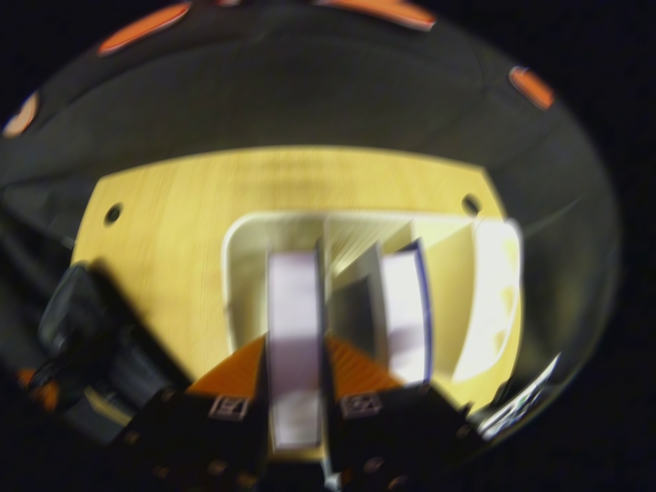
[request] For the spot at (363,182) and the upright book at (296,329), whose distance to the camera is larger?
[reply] spot at (363,182)
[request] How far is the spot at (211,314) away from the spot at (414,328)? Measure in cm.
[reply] 32.4
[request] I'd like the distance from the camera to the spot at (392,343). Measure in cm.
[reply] 10.7
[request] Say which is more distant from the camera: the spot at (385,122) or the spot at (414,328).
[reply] spot at (385,122)
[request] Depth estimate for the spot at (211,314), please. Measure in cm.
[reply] 31.2
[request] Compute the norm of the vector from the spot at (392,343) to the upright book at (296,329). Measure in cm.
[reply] 5.7
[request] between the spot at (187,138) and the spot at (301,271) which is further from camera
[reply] spot at (187,138)
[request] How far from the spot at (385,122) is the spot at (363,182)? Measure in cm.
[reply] 15.0
